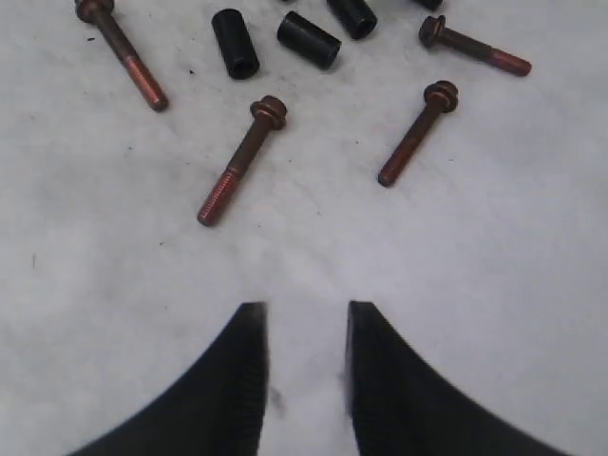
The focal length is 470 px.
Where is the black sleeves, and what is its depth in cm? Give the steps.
Position in the image: (236, 43)
Edge pixels: (220, 49), (250, 38)
Size in the image = sqrt((250 - 220)**2 + (49 - 38)**2) = 32 px
Actual size ~ 1.8 cm
Depth = focal length * actual size / size in the image = 470 * 1.8 / 32 = 26.4 cm
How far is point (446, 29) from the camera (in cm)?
29.3
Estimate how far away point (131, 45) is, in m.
0.257
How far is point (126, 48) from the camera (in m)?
0.248
